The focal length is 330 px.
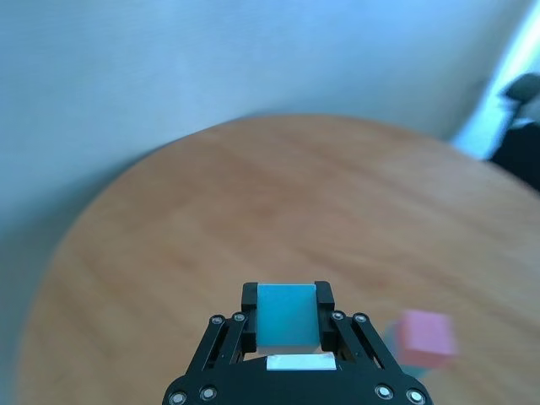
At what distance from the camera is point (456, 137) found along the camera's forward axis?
1220 mm

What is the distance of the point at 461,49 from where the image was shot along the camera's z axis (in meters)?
0.852

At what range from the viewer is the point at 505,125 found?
104.7 centimetres

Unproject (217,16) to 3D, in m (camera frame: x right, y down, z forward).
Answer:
(-0.063, -0.243, 0.422)

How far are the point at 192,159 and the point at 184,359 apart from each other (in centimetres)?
27.3

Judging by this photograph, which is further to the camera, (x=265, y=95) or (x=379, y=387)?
(x=265, y=95)

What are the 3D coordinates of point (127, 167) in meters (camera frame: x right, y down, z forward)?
(-0.200, -0.055, 0.476)

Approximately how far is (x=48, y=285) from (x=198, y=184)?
0.197 metres

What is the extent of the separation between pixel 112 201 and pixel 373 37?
0.544m

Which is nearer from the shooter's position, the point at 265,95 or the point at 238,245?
the point at 238,245

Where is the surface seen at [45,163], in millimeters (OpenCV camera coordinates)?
(-272, -53, 405)

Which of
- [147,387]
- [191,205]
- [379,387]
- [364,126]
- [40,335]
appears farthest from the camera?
[364,126]

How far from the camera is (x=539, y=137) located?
100.3cm

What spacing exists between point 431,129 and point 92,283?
104.6cm

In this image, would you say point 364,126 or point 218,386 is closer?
point 218,386

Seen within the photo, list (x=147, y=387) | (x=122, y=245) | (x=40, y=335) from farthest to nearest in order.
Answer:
(x=122, y=245), (x=40, y=335), (x=147, y=387)

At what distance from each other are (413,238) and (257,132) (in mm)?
274

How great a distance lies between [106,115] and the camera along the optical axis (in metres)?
0.414

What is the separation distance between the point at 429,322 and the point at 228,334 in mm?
175

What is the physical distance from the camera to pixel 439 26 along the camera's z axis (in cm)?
72.9

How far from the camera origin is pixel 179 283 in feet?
1.079

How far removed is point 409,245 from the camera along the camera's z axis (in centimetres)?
36.7

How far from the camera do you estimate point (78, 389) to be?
0.260 meters
